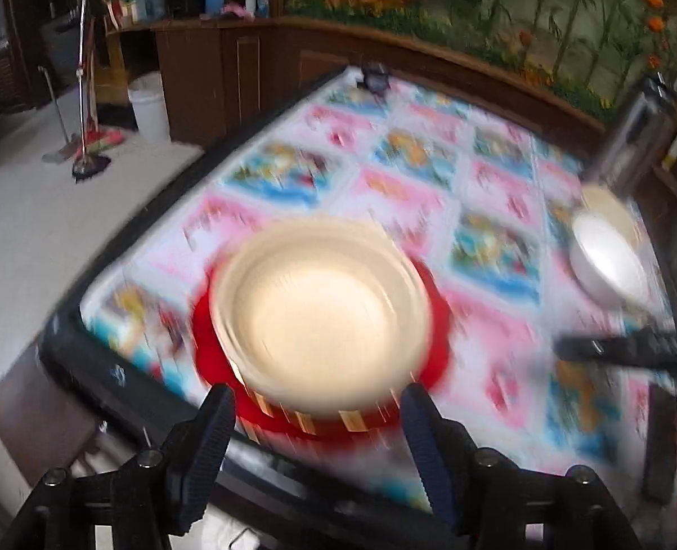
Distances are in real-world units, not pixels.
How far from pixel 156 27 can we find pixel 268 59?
0.616m

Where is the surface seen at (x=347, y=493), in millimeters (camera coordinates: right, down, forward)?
(9, 161, 220)

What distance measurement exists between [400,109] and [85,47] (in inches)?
79.84

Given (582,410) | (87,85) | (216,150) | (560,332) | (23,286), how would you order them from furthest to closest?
(87,85) > (23,286) > (216,150) > (560,332) > (582,410)

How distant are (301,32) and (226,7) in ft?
1.317

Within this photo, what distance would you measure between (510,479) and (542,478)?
0.011 meters

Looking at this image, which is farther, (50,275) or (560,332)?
(50,275)

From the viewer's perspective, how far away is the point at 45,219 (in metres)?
1.319

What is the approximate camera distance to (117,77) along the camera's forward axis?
1579mm

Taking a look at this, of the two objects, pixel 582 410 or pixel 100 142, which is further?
pixel 100 142

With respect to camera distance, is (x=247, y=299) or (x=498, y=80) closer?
(x=247, y=299)

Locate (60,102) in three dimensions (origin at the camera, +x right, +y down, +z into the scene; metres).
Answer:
(-2.622, -1.739, 2.204)

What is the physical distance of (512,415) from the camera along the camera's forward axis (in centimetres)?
27.5

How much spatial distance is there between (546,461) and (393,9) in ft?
5.079

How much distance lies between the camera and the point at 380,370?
0.230m

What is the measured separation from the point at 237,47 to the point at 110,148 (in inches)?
42.72

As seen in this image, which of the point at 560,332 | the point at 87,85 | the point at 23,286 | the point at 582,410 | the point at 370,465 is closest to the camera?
the point at 370,465

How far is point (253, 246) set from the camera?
0.814 ft

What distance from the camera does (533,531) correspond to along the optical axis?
19.9 cm

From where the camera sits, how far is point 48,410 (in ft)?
1.362

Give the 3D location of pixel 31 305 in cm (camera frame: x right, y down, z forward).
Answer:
(-129.6, 10.2, 102.7)

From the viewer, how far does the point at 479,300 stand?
0.352 meters

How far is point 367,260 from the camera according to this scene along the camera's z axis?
27.3 centimetres
